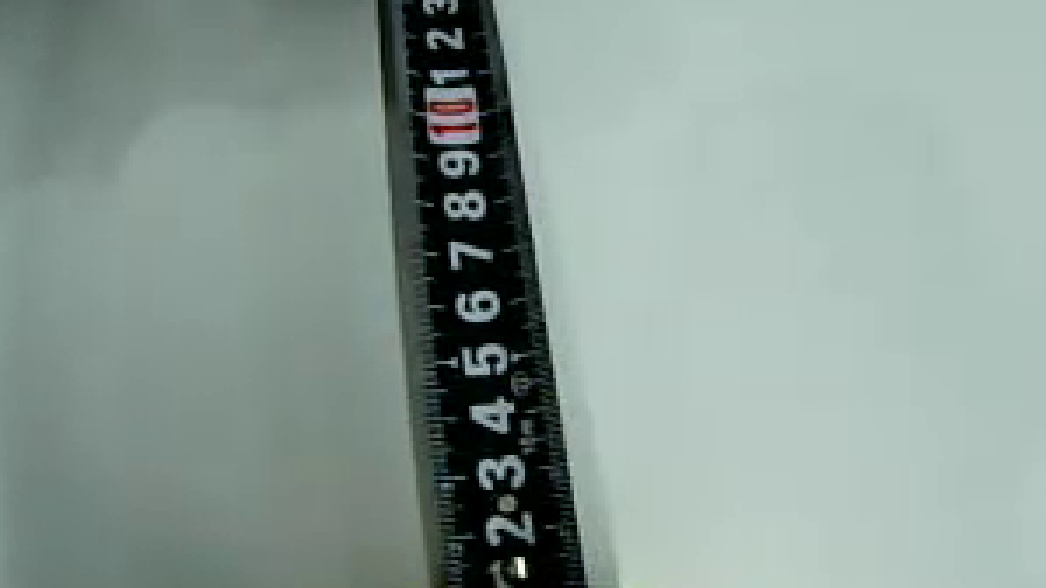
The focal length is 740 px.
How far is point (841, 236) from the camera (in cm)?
14.9
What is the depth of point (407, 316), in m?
0.145
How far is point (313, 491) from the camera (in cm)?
13.3
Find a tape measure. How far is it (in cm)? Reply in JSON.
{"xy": [491, 428], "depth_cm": 11.7}
